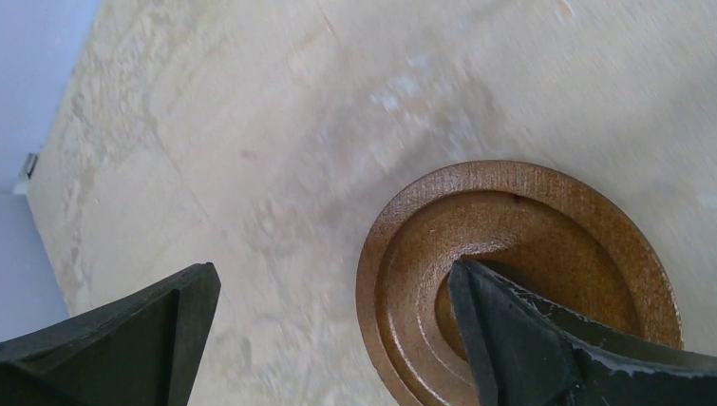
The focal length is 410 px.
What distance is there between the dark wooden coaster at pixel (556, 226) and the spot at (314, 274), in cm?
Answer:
11.2
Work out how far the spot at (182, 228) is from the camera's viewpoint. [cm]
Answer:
25.8
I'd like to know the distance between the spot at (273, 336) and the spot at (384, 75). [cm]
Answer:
14.5
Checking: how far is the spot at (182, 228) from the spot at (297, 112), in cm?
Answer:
11.8
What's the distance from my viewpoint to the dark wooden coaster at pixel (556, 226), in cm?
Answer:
12.9
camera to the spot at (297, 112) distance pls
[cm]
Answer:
19.7
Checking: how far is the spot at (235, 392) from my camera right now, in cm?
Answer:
24.0
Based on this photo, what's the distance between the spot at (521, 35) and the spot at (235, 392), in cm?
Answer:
23.5
